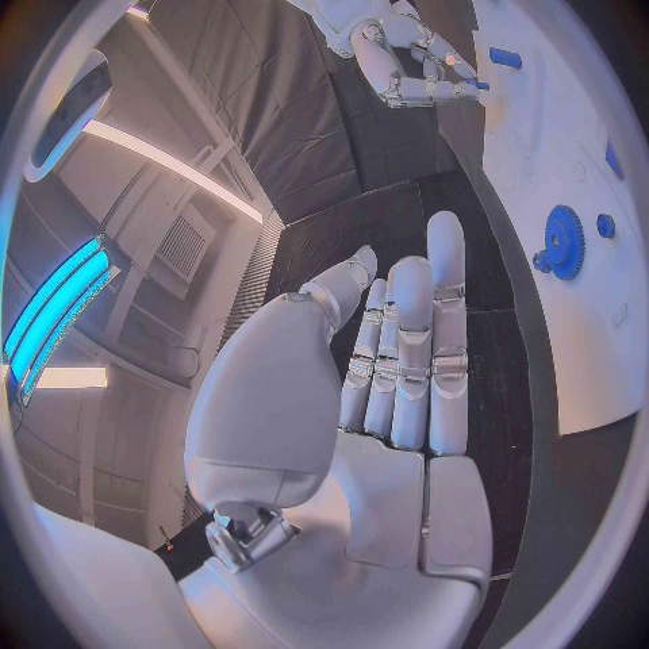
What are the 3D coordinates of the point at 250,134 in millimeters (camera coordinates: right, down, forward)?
(-534, -1067, 939)

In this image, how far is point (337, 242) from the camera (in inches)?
41.94

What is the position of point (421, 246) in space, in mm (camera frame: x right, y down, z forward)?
(458, -314, 799)

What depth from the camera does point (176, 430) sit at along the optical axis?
43.71 inches

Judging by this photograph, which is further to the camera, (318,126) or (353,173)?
(353,173)

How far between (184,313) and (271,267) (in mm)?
968

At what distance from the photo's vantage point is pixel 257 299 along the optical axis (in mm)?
1219

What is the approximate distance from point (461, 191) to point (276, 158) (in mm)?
1216

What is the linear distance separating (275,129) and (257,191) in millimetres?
1296

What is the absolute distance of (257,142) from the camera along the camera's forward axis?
985 millimetres

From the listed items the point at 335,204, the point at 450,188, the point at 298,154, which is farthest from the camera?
the point at 335,204

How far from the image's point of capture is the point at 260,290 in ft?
4.088

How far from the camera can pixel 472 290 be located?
63.3 cm

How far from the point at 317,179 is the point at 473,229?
1.031m

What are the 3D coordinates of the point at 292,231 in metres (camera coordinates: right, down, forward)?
(-0.280, -0.605, 1.372)

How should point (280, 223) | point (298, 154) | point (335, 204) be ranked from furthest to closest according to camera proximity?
point (280, 223) → point (335, 204) → point (298, 154)

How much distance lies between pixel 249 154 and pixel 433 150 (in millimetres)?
1242

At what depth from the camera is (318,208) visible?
1334mm

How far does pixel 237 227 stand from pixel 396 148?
1.848 metres

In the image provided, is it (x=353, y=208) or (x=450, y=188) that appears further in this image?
(x=353, y=208)

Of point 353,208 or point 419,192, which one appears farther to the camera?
point 353,208

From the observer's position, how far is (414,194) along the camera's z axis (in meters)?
0.928

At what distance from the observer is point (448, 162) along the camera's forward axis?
0.801 metres
